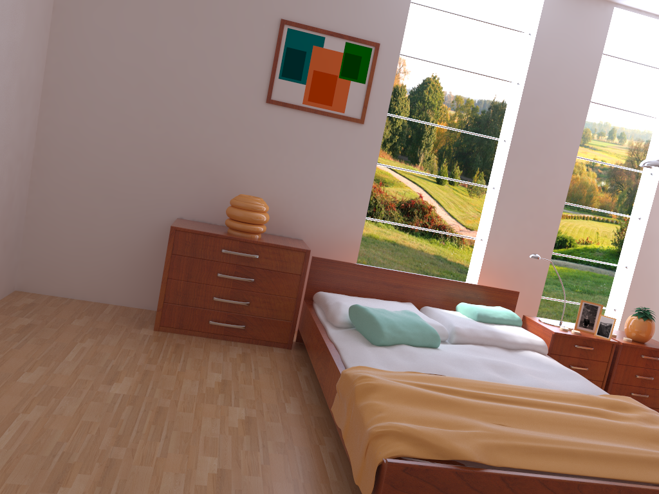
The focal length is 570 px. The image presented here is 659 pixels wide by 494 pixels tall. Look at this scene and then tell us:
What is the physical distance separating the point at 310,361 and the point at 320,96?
1661mm

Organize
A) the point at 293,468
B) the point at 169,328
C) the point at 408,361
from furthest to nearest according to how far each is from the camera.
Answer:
the point at 169,328
the point at 408,361
the point at 293,468

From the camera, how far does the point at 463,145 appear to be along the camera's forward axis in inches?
236

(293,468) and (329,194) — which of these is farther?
(329,194)

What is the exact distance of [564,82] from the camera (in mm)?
3906

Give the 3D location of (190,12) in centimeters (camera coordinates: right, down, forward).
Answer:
(-84, -141, 344)

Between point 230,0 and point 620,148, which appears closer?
point 230,0

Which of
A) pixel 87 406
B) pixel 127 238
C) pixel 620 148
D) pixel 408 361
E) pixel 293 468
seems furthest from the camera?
pixel 620 148

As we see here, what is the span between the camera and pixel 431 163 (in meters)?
5.99

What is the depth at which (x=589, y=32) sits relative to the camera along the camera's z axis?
388 centimetres

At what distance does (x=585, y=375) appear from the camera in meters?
3.49

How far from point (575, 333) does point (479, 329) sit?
26.4 inches

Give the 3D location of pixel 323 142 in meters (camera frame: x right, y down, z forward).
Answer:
(-0.04, -0.68, 3.70)

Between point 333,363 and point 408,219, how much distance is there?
3.71 metres

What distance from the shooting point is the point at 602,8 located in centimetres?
387

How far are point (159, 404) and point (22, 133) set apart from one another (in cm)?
182

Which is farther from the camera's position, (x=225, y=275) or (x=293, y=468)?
(x=225, y=275)

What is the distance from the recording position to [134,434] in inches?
83.1

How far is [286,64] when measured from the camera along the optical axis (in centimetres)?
358

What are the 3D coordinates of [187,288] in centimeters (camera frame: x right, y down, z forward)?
(-82, 24, 330)

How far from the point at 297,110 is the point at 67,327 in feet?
6.11

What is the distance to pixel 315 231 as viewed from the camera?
3.78m

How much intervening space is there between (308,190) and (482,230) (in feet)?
4.31
